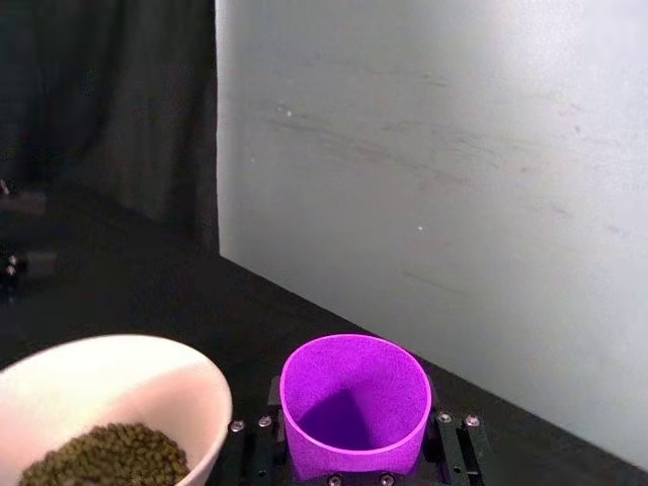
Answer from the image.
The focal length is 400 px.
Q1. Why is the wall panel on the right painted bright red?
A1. The panel on the right isn't red; it's a plain light grey with some scuff marks.

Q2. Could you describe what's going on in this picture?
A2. A bright purple cup sits at the gripper near the bottom of the view, beside a pale bowl holding small greenish-brown pellets. Behind them are a black surface, a dark curtain and a scuffed grey panel.

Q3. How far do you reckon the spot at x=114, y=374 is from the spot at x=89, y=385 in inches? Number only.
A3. 0.6

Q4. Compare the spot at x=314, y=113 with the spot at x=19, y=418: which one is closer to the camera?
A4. spot at x=19, y=418

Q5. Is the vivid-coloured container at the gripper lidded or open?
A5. Open at the top

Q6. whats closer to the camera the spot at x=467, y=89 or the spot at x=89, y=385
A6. spot at x=89, y=385

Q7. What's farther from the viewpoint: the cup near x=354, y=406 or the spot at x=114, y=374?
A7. spot at x=114, y=374

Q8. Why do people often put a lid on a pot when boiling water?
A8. A lid traps heat and steam, so the water boils sooner.

